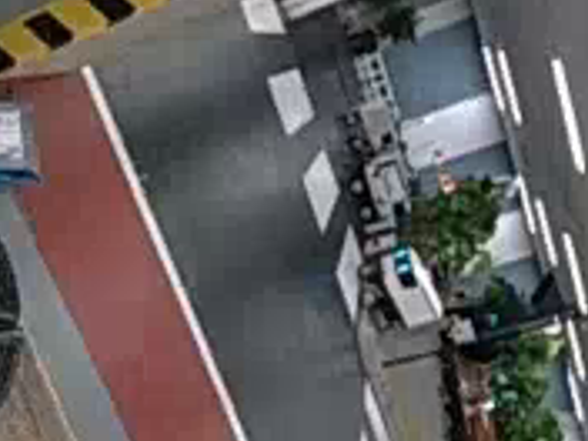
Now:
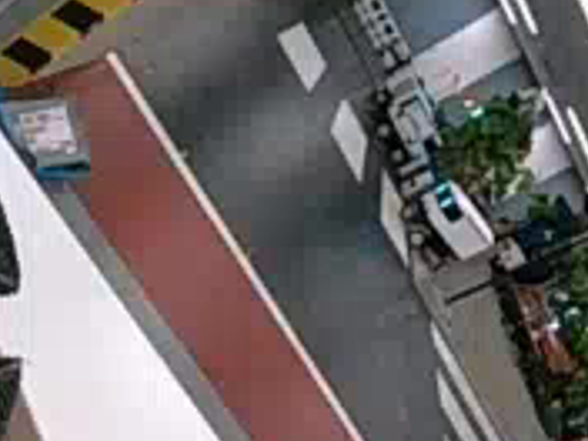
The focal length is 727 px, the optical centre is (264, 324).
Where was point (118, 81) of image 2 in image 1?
[88, 95]
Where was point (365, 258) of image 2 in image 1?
[312, 309]
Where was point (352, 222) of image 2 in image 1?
[306, 270]
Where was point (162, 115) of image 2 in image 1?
[127, 135]
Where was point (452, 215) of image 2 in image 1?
[407, 282]
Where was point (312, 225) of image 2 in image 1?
[262, 268]
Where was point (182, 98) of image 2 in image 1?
[152, 122]
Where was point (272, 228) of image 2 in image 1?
[219, 265]
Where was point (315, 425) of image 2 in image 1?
out of view
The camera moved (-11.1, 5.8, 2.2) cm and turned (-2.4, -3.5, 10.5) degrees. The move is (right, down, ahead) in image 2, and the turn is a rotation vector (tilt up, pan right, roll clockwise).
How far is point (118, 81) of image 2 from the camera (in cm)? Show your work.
Same point in image 1: (88, 95)
Lens distortion: small
With the camera's turn undone = (88, 95) rotated by (2.4, 3.5, -10.5) degrees = (91, 97)
Shift in x = 91 - 118 = -27 px
Pixels from centre = 91 - 264 = -173 px
Depth = (focal length * move right - pixels from centre * move ahead) / shift = (727 * (-11.1) - (-173) * 2.2) / (-27) = (-8069.7 - (-380.6)) / (-27) = -7689.1 / (-27) = 284.8 cm
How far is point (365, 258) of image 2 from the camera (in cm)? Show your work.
Same point in image 1: (312, 309)
Lens distortion: small
With the camera's turn undone = (312, 309) rotated by (2.4, 3.5, -10.5) degrees = (350, 266)
Shift in x = 350 - 365 = -15 px
Pixels from centre = 350 - 264 = 86 px
Depth = (focal length * move right - pixels from centre * move ahead) / shift = (727 * (-11.1) - 86 * 2.2) / (-15) = (-8069.7 - 189.2) / (-15) = -8258.9 / (-15) = 550.6 cm
